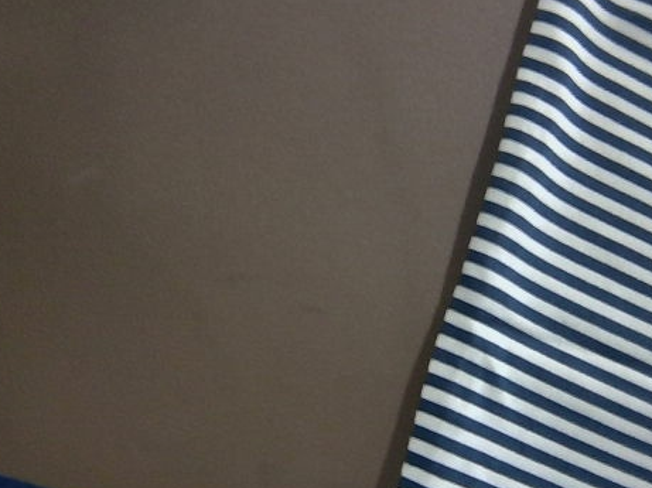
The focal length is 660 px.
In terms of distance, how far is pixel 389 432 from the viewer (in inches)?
6.50

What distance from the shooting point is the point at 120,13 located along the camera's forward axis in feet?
0.547

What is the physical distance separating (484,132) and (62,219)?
0.357 ft

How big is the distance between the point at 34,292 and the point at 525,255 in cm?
12.3

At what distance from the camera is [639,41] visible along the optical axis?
182 mm

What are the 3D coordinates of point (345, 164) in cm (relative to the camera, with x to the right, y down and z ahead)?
(0.5, -2.0, 16.9)

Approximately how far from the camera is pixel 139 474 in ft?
0.521

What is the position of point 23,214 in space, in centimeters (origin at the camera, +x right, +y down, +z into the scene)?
(-7.3, -0.7, 16.1)

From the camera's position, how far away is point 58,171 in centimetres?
16.3

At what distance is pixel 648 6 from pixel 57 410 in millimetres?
189

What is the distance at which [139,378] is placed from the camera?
16.1 cm

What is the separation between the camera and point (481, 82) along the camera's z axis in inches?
6.84

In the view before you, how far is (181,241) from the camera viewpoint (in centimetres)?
16.4

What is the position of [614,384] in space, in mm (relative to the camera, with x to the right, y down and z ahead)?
(76, 37, 171)

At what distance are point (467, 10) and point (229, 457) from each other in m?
0.130

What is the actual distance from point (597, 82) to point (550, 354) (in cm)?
7.5

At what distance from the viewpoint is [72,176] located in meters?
0.163

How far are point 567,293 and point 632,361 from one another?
26 mm
